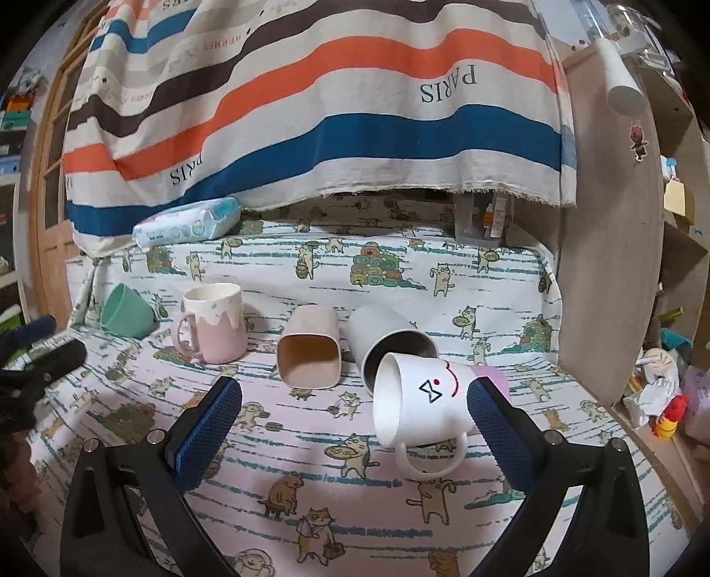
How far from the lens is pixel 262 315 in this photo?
42.1cm

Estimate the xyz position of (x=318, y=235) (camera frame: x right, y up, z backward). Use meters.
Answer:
(-0.058, 0.101, -0.422)

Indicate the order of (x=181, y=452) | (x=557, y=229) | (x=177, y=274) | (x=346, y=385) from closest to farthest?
(x=181, y=452) → (x=346, y=385) → (x=557, y=229) → (x=177, y=274)

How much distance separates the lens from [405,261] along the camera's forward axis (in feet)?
1.245

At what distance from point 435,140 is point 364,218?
0.662 ft

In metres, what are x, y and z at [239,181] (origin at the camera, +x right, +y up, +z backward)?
(-0.205, 0.211, -0.424)

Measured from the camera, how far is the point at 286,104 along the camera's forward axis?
0.340 metres

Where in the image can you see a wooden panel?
(613, 248)

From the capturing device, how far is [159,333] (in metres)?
0.387

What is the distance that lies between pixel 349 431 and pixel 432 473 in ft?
0.291

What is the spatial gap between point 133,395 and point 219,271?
23.3 centimetres

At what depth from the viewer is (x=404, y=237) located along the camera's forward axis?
40.6 centimetres

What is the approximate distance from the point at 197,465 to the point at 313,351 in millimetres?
273

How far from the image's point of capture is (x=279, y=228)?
46.9cm

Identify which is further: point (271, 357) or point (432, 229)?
point (432, 229)

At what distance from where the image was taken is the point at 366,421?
0.243m

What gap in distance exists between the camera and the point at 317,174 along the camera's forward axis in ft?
1.132

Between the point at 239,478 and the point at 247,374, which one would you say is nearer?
the point at 239,478
